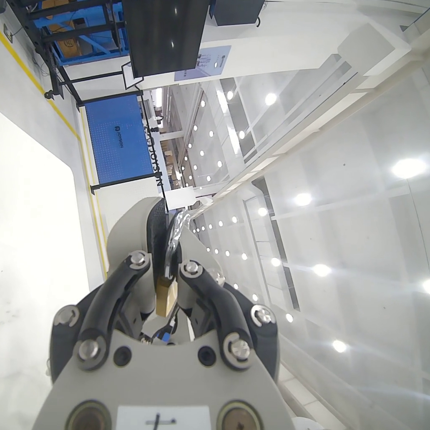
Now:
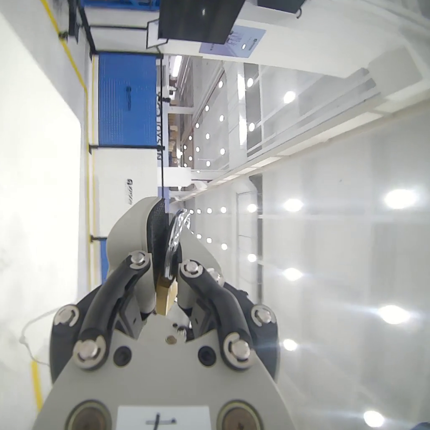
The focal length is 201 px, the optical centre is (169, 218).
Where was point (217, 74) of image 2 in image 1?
[197, 95]
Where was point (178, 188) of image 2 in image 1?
[185, 208]
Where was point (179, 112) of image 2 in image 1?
[170, 138]
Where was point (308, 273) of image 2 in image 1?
[337, 266]
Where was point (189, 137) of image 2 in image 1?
[185, 158]
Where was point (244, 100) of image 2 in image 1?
[228, 112]
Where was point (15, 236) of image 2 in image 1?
[18, 286]
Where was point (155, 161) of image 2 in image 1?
[156, 188]
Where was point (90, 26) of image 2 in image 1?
[72, 81]
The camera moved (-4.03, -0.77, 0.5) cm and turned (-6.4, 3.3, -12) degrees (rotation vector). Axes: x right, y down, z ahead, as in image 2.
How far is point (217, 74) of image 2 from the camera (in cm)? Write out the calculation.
In image 1: (197, 95)
Lens distortion: too large to triangulate
Estimated depth ≈ 883.5 cm
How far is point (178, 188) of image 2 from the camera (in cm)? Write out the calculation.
In image 1: (185, 208)
Lens distortion: small
With the camera's turn undone = (185, 208) rotated by (6.4, -3.3, 12) degrees = (178, 188)
Parallax in x = 178 − 178 = 0 px, too small to triangulate
Estimated depth ≈ 1015.6 cm
